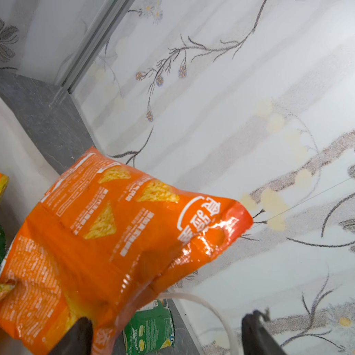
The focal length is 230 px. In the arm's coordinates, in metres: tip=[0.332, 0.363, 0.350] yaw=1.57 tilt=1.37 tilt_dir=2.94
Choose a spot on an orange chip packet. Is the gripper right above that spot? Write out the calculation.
Orange chip packet: pixel (112, 232)
Where the gripper would land: (118, 349)
Error right in the picture ≈ -0.023 m
Error up in the picture ≈ 0.043 m
Picture right, in the arm's axes = (cos(yaw), sin(yaw)) = (cos(1.57), sin(1.57)) = (0.001, 1.000)
Picture up, in the arm's axes = (-sin(yaw), cos(yaw)) = (-1.000, 0.001)
Move = error right × picture right + error up × picture up = -0.023 × (0.001, 1.000) + 0.043 × (-1.000, 0.001) = (-0.043, -0.023) m
New position = tip + move = (0.332, 0.363) + (-0.043, -0.023) = (0.289, 0.340) m
Length of the move = √((-0.043)² + (-0.023)²) = 0.049 m
Lined up (within 0.02 m)? 0.049 ≥ 0.02, so no
